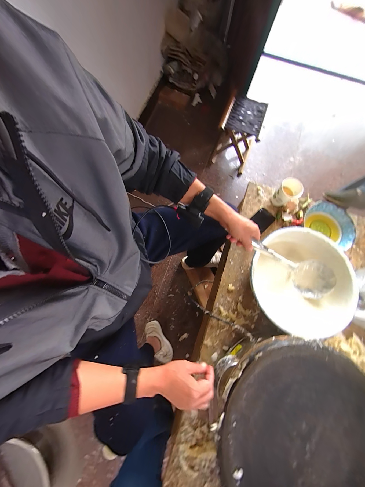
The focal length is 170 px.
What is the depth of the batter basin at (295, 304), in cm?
51.3
